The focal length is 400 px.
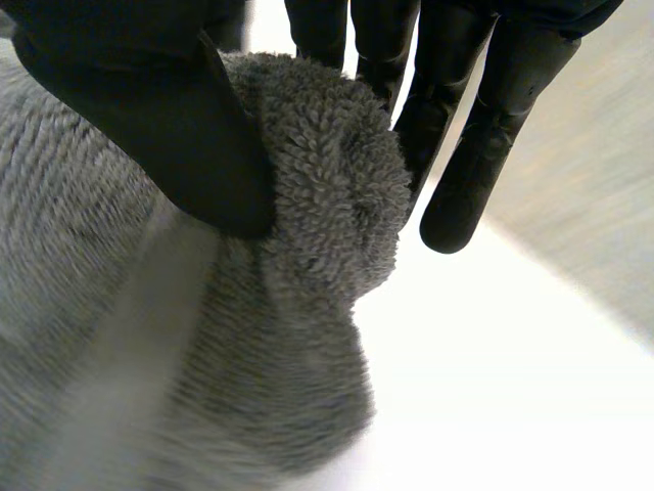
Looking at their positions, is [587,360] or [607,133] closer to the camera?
[587,360]

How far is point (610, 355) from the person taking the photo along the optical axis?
525 millimetres

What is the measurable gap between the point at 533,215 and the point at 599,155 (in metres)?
0.134

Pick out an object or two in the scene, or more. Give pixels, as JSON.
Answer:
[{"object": "grey towel", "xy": [306, 225]}]

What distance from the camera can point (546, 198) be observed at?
27.29 inches

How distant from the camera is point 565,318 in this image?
0.572 m

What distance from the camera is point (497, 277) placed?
1.944 feet

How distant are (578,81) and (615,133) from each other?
115 millimetres

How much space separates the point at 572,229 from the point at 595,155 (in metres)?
0.121

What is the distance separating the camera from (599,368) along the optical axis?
483 millimetres

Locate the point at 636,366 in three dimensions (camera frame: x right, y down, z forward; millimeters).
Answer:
(414, 165, 528)

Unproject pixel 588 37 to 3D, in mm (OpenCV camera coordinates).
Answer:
(440, -340, 662)

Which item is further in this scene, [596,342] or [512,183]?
[512,183]

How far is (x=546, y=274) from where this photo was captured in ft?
2.235

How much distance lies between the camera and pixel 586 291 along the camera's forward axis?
2.068 ft

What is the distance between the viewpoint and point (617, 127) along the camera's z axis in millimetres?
616

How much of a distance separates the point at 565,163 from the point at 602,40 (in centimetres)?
19.9
